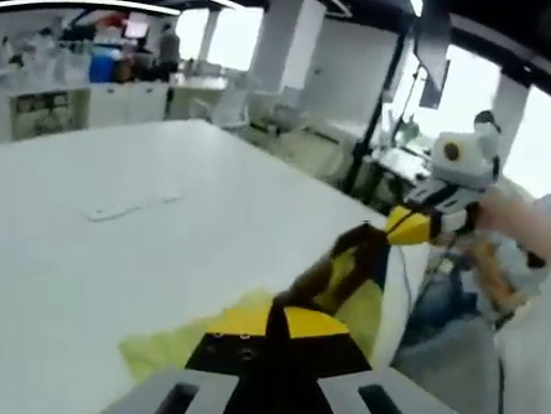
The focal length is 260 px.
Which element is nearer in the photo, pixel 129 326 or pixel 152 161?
pixel 129 326

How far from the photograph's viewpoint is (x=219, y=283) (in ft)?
1.394

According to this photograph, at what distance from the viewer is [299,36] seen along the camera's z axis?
371.3cm

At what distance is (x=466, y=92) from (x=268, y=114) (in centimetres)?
338.1

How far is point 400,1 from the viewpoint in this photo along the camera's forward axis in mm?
2711

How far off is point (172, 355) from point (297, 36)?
4582mm

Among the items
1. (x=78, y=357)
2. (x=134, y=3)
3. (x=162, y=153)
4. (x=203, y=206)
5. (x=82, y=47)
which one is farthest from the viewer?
(x=134, y=3)

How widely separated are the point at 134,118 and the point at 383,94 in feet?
7.090

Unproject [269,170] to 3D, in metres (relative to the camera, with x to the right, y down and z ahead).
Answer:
(-0.022, -0.127, 0.909)

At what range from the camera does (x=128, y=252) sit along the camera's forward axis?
1.357 feet

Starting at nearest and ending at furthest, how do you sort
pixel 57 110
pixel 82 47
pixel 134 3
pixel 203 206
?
pixel 203 206 → pixel 57 110 → pixel 82 47 → pixel 134 3

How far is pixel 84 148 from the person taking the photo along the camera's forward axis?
2.267 feet

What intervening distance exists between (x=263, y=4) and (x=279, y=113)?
3.751m

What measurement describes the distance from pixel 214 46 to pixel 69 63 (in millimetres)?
5629

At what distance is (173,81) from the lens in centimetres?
242.5

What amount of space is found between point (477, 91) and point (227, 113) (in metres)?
4.035

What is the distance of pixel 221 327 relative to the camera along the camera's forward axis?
8.8 centimetres

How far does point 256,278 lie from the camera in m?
0.459

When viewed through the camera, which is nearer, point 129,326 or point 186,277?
point 129,326

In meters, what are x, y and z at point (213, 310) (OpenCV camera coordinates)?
(-0.094, 0.159, 0.372)

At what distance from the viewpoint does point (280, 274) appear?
48.3 centimetres

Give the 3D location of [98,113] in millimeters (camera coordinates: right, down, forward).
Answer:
(-1544, -792, 1796)

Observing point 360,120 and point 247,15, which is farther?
point 247,15
